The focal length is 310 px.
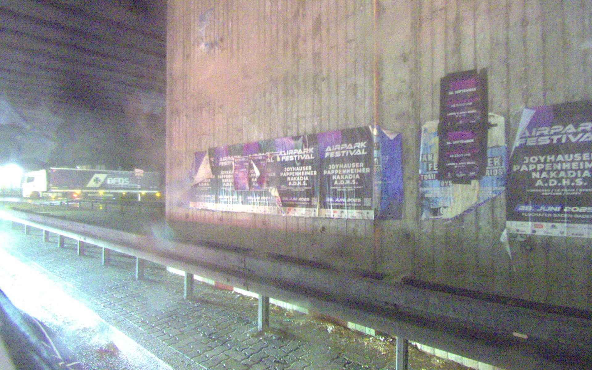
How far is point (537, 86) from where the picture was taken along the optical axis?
6.69ft

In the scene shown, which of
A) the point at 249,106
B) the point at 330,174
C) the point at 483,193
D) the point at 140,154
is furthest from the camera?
the point at 140,154

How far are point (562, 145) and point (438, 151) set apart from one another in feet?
2.41

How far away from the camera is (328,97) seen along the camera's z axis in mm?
3056

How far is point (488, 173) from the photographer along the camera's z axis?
7.22 ft

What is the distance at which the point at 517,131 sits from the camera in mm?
2108

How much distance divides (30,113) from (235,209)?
15842 millimetres

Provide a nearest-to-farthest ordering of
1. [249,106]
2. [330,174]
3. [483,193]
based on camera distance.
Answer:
[483,193] < [330,174] < [249,106]

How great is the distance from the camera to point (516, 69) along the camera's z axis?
6.91 ft

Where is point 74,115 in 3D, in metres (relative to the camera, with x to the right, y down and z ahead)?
(-10.78, -3.30, 15.31)

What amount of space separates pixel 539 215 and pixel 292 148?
7.10 feet

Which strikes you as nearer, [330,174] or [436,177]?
[436,177]

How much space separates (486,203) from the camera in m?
2.22

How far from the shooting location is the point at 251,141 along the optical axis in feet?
12.4

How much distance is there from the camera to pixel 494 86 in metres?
2.18

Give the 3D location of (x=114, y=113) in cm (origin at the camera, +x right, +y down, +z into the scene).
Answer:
(-837, -323, 1455)

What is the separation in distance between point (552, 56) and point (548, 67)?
8 cm

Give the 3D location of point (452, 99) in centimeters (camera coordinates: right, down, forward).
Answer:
(125, -64, 238)

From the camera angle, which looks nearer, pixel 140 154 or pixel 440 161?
pixel 440 161

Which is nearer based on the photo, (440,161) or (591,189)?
(591,189)

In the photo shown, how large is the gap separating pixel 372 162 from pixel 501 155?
96 cm

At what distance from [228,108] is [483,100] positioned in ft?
9.49

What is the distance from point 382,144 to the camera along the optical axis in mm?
2690
